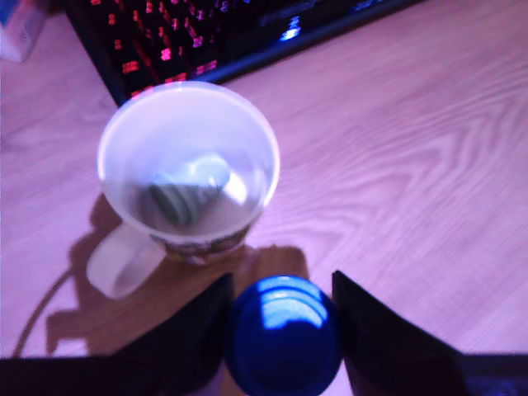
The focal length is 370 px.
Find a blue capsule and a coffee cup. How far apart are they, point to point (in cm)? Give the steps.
Blue capsule: pixel (283, 333), depth ≈ 10.2 cm
Coffee cup: pixel (187, 170), depth ≈ 21.8 cm
Offset across the image ≈ 7.4 cm
Depth offset = 21.8 − 10.2 = 11.6 cm
Total distance = √(offset across the image² + depth offset²) = √(7.4² + 11.6²) = 13.8 cm
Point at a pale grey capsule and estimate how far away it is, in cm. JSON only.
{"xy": [187, 192], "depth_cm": 21.1}
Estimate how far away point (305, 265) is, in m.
0.24
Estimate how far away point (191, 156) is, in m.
0.22
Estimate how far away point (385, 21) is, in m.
0.33
